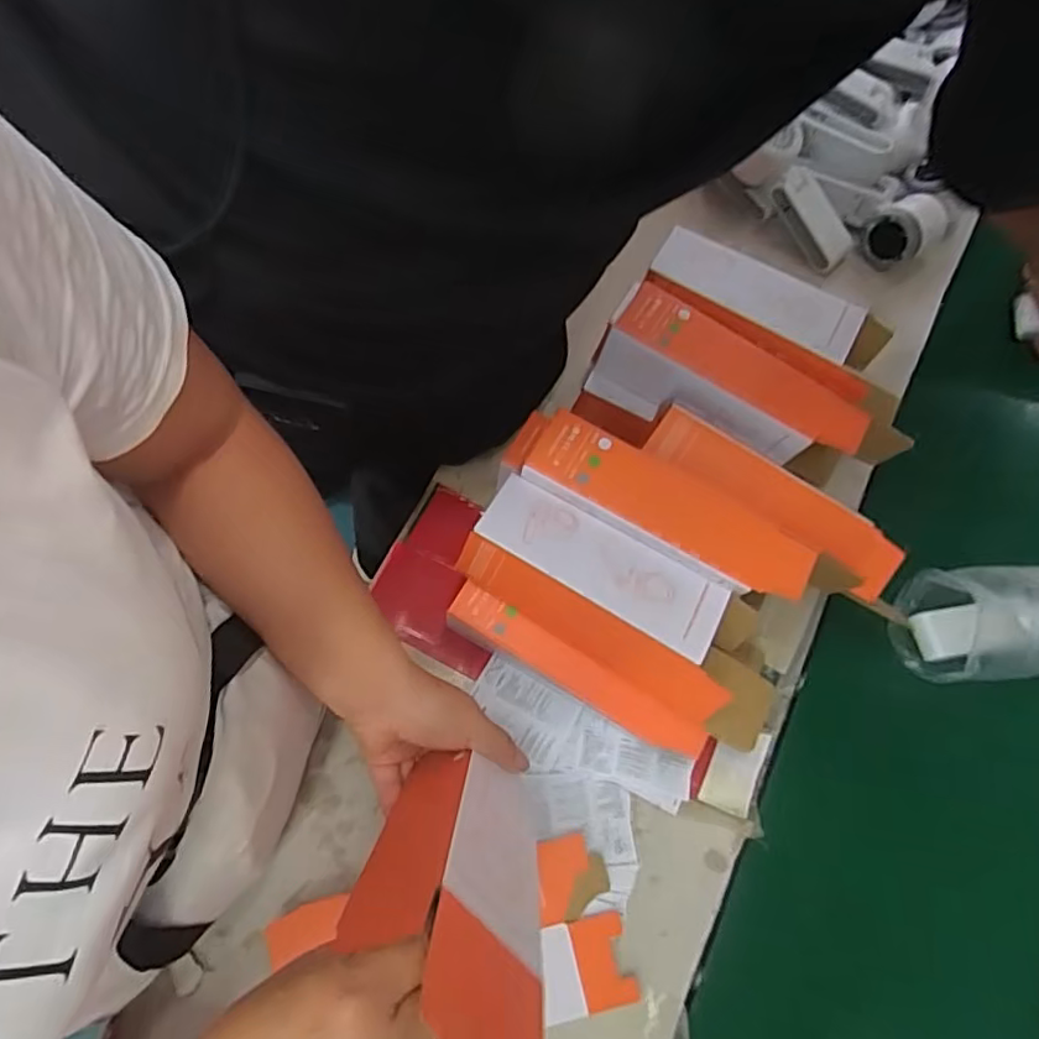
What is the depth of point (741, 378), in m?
0.53
